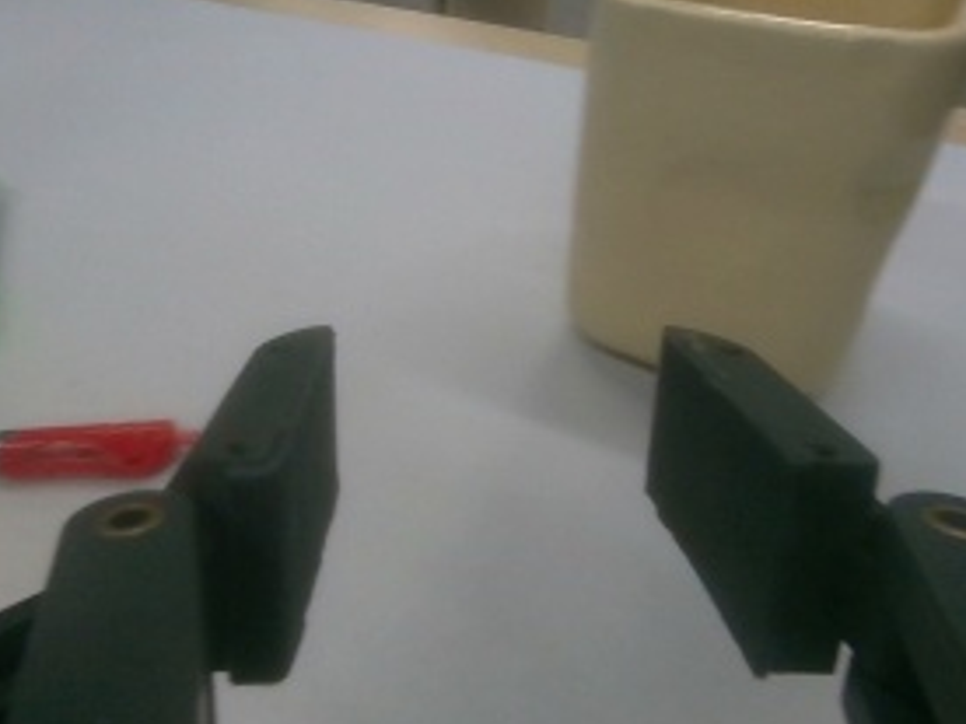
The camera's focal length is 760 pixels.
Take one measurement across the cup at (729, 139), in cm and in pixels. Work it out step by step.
Real span ≈ 7.8 cm
Opposite edges: (587, 115), (925, 174)
Span in pixels = sqrt((925 - 587)^2 + (174 - 115)^2) = 343 px
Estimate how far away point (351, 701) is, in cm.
16.6
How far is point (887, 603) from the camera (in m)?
0.06
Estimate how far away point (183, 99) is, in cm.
40.7
